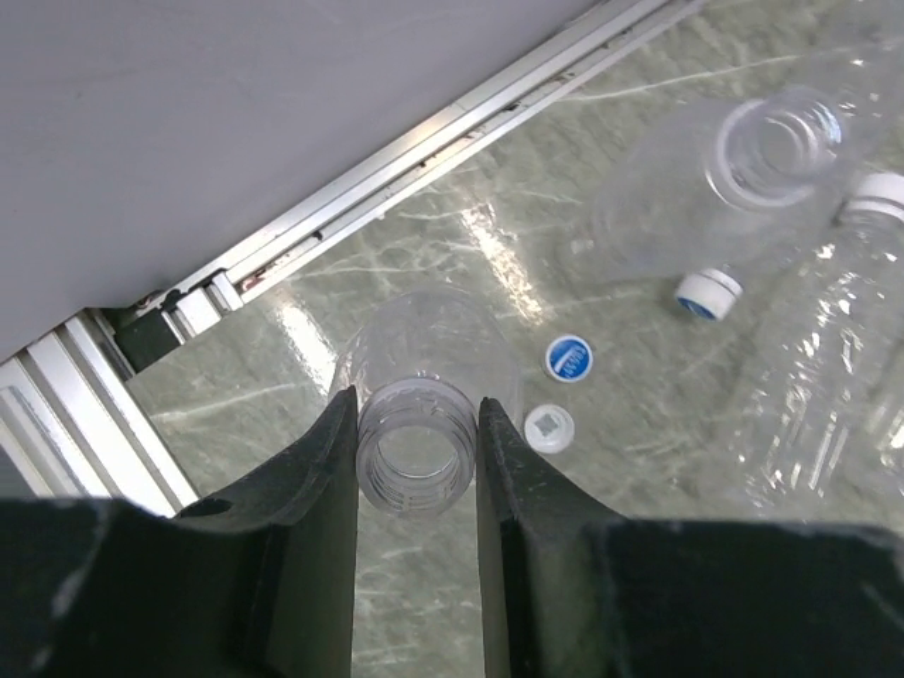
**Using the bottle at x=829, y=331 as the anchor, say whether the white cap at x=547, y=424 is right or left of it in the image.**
Left.

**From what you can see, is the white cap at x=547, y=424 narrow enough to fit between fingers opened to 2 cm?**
No.

